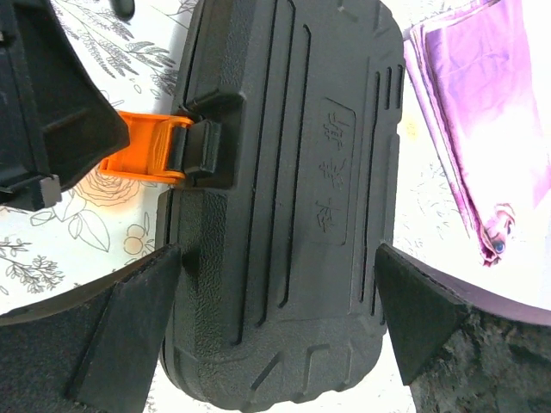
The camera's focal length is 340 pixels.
The distance from the camera to the black tool case at (293, 172) exceeds that to the spot at (224, 373) by 0.025 meters.
Looking through the camera, the spot at (55, 268) is about 0.173 meters away.
The depth of the spot at (477, 224) is 0.394 meters.
A straight line from the black tool case at (293, 172) to the spot at (100, 306) would be 0.105 meters long.
The direct distance between the spot at (20, 91) and the spot at (237, 249) works out to 0.090 meters.
The distance of the spot at (505, 322) from the spot at (224, 373) is about 0.111 meters.
